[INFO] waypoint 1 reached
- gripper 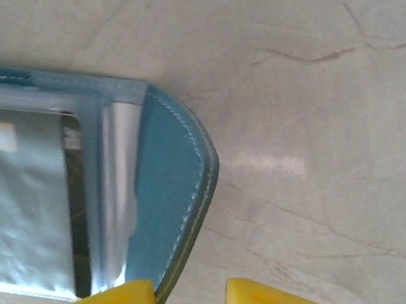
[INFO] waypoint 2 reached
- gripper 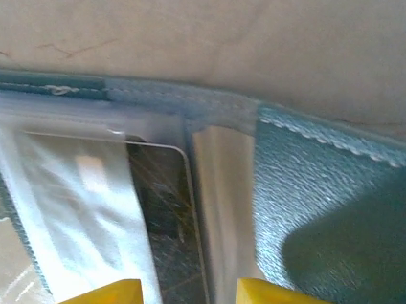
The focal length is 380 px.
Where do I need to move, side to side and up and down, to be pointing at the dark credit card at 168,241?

Left: 0.5 cm, up: 0.7 cm

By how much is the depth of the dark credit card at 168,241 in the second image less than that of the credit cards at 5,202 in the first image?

4.9 cm

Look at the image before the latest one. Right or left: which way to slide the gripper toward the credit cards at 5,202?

Left

